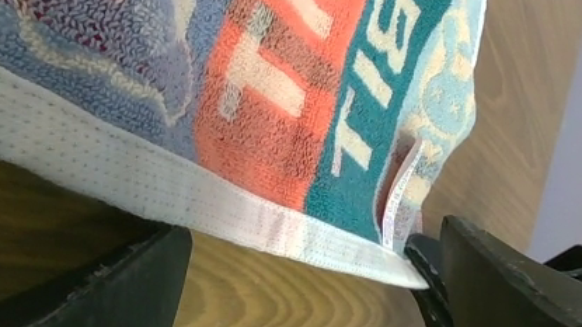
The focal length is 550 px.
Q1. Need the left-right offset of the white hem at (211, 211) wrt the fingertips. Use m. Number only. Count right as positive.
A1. -0.027

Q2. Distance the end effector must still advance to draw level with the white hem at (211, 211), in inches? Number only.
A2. 0.3

